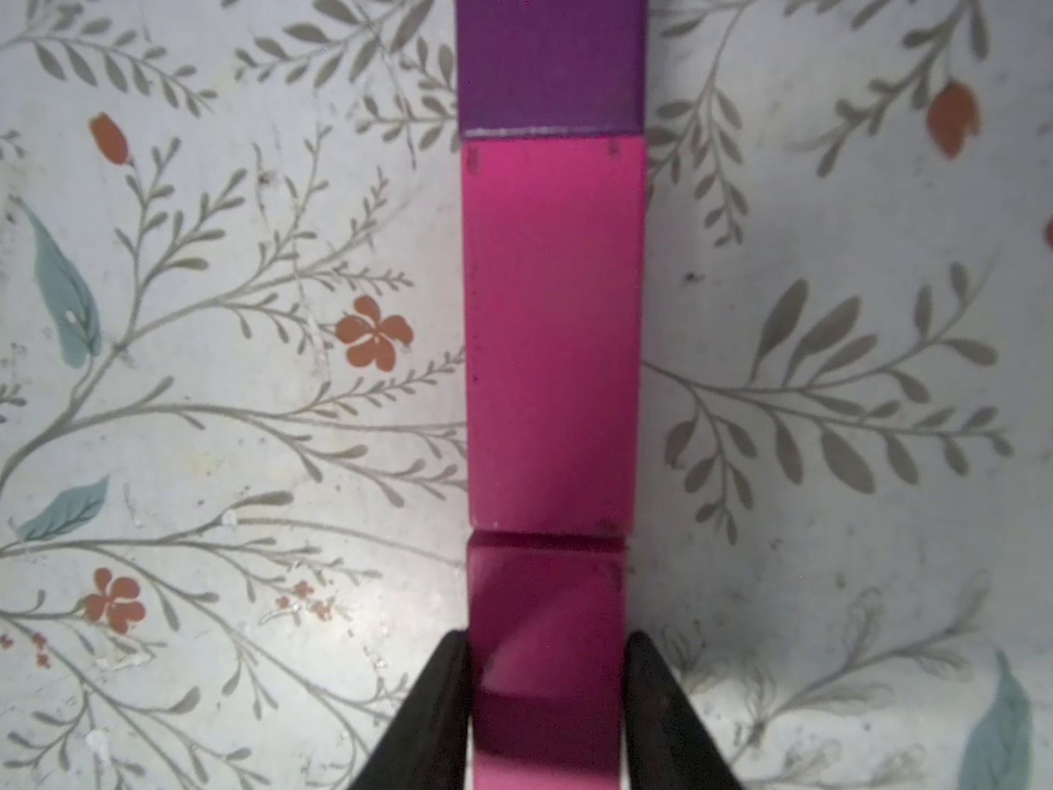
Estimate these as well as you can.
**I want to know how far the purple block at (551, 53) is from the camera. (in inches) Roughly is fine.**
3 inches

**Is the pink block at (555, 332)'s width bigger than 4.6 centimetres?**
no

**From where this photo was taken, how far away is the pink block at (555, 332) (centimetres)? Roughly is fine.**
8 centimetres

